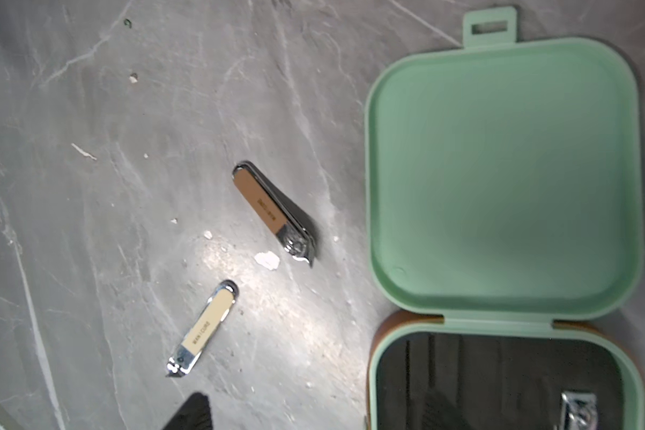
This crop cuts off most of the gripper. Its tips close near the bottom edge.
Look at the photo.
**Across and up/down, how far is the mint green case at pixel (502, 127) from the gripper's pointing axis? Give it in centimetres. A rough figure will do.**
It's 9 centimetres right and 5 centimetres up.

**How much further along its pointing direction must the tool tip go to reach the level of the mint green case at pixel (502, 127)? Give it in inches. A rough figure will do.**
Approximately 4 inches.

